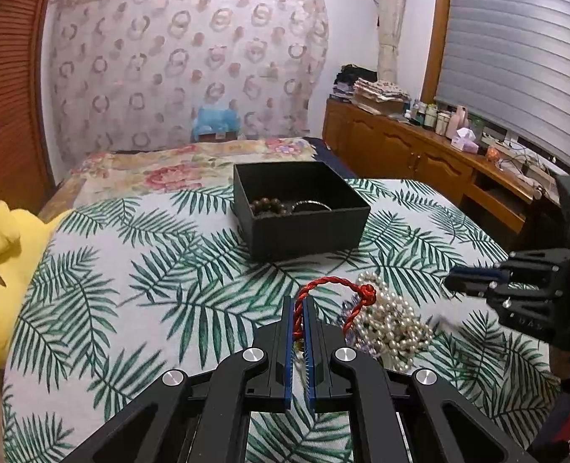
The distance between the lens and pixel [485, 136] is 48 inches.
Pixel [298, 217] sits 9 inches from the camera.
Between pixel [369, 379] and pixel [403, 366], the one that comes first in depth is pixel [369, 379].
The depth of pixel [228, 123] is 76 inches.
